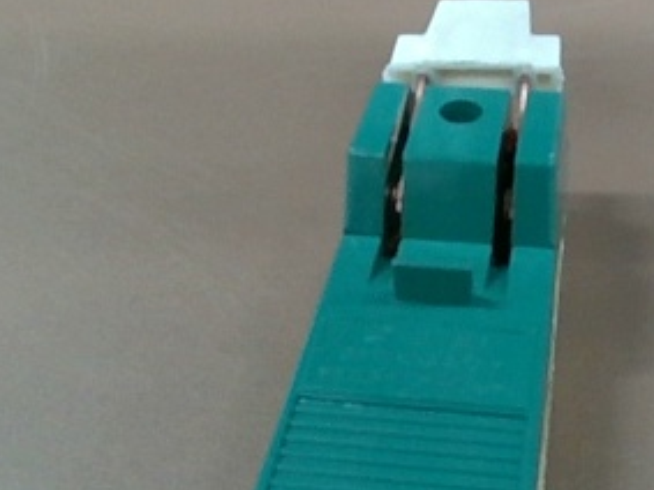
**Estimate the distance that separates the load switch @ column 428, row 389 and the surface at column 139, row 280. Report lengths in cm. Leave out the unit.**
10.0

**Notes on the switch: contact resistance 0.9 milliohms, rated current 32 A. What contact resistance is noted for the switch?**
The noted contact resistance is 0.9 milliohms.

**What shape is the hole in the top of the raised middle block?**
The hole is round.

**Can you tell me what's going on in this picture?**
A green plastic knife-style switch with a white base and two metal strips in its slots lies on a plain brownish-grey surface.

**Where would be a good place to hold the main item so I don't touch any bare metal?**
By the ridged plastic end

